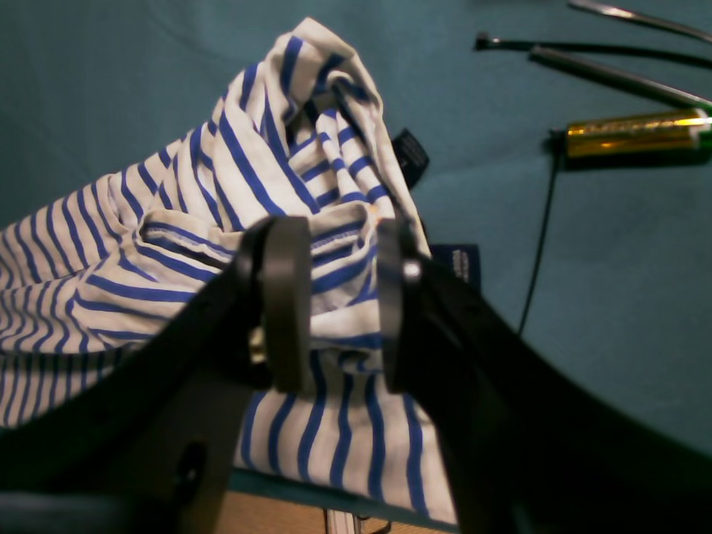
What's the distance from my viewpoint to the point at [674, 326]?
A: 0.80 metres
B: 0.27 metres
C: 0.16 metres
D: 0.47 metres
-> C
What's the z-distance of the point at [671, 372] from the camera?
A: 0.07 metres
B: 0.16 metres
-> B
If I'm looking through this camera, how far away is the point at [202, 66]?
A: 0.07 metres
B: 0.25 metres
C: 0.04 metres
D: 0.13 metres
-> B
Report the depth value at the point at [387, 506].
A: 0.19 metres
B: 0.39 metres
-> A
the depth at the point at [142, 124]?
A: 0.27 metres
B: 0.53 metres
-> A
What's the camera depth reading for the point at [66, 164]?
A: 0.61 metres
B: 0.31 metres
-> B
